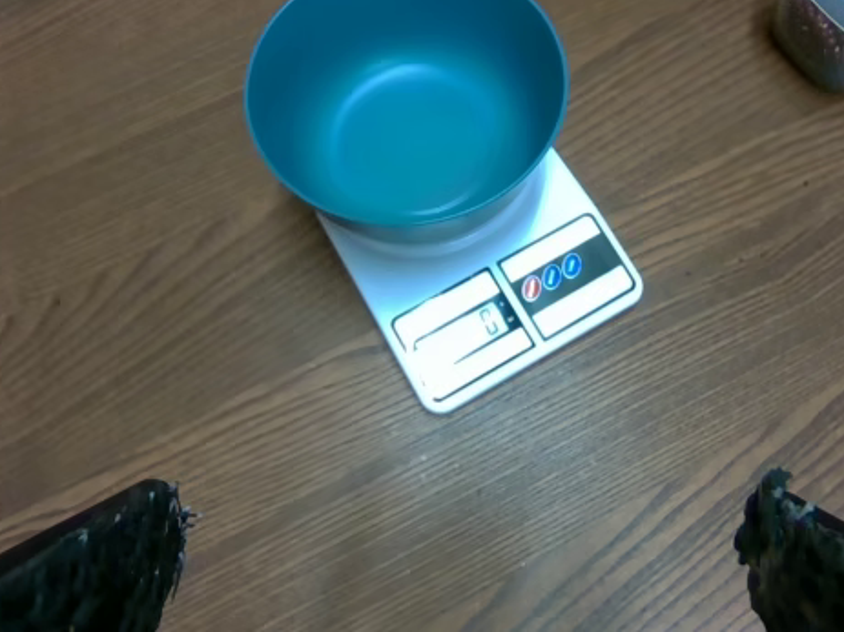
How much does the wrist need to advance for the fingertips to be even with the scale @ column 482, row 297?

about 247 millimetres

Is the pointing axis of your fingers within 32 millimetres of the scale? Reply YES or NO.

NO

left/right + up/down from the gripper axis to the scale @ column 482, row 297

right 7 millimetres, down 78 millimetres

